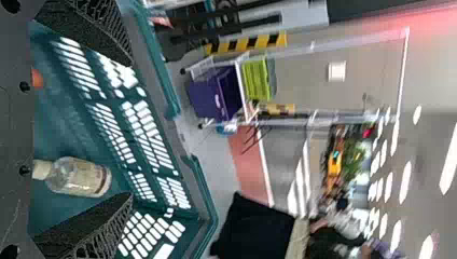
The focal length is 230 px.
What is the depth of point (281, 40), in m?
1.955
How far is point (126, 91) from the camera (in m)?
0.395
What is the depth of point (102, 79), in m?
0.403
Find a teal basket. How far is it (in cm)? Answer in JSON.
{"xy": [108, 105], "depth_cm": 43.7}
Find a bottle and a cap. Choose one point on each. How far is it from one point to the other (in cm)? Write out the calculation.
Bottle: pixel (73, 176), depth ≈ 38.3 cm
Cap: pixel (42, 165), depth ≈ 38.8 cm
Offset in the image plane ≈ 5.9 cm
Depth offset = 38.8 - 38.3 = 0.5 cm
Straight-line distance = √(offset in the image plane² + depth offset²) = √(5.9² + 0.5²) = 5.9 cm
